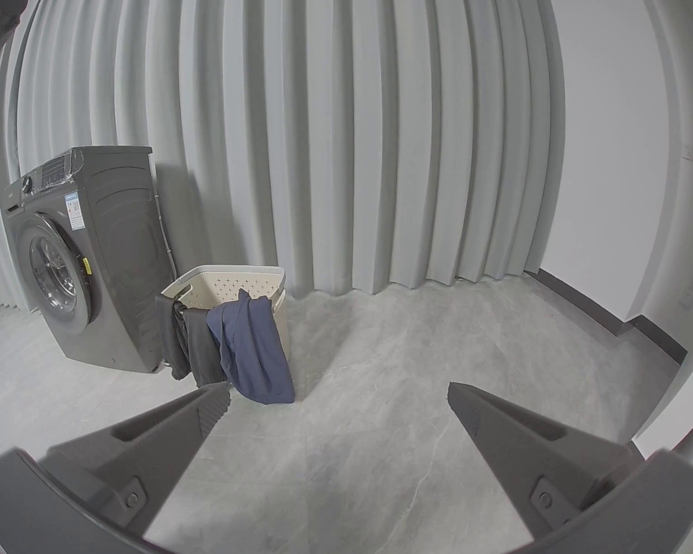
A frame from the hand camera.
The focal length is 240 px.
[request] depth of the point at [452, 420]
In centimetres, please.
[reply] Around 62.3 cm.
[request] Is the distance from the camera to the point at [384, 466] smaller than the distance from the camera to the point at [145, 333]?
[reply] Yes.
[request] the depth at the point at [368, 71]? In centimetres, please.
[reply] Around 80.2 cm.
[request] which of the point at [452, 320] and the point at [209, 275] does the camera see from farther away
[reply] The point at [452, 320].
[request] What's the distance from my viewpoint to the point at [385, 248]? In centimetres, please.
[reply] Around 120.6 cm.
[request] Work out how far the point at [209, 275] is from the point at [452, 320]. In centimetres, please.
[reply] Around 107.7 cm.
